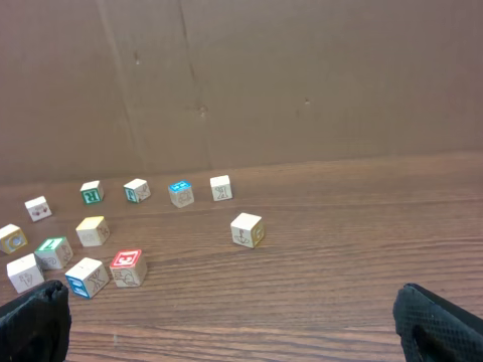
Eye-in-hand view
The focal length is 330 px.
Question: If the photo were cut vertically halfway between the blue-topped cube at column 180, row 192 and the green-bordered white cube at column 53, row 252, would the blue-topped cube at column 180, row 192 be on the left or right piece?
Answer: right

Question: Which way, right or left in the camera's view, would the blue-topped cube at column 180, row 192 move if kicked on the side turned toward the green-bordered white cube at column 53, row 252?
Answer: right

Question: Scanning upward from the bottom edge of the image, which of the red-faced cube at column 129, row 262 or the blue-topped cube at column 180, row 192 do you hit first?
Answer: the red-faced cube

